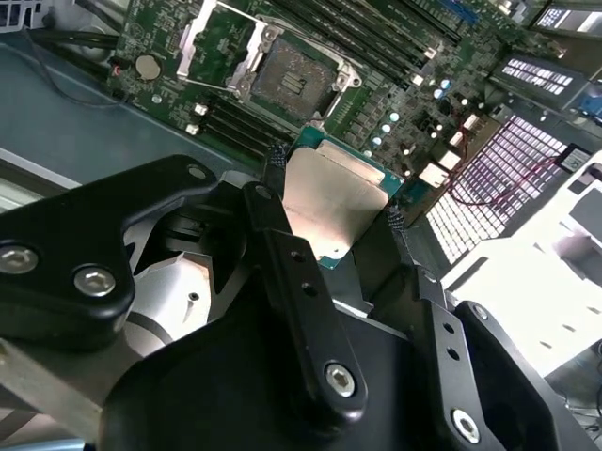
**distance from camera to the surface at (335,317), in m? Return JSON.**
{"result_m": 0.075}

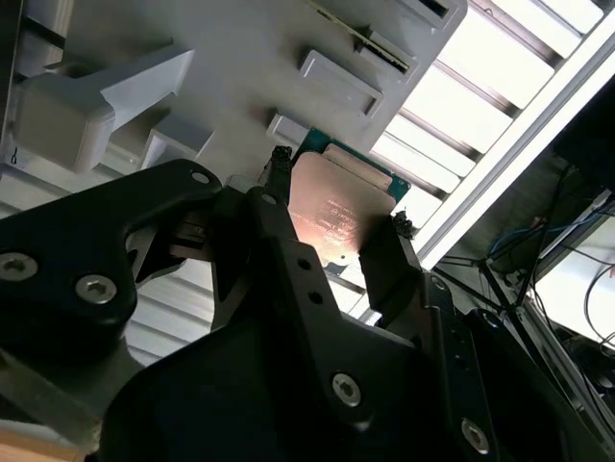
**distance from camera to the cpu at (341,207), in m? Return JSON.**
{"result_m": 0.147}

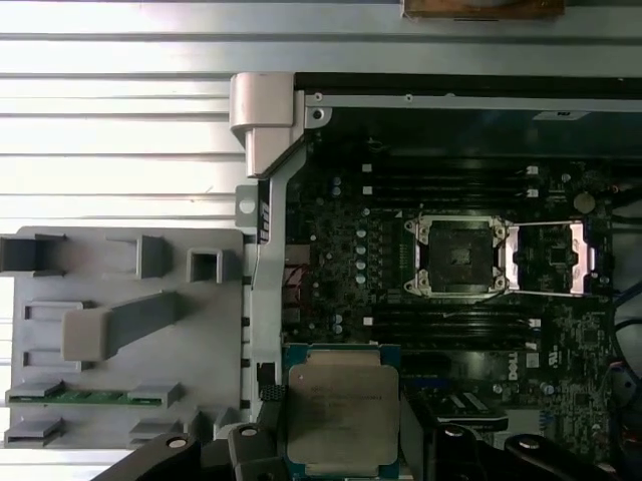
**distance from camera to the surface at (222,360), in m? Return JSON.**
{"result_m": 0.377}

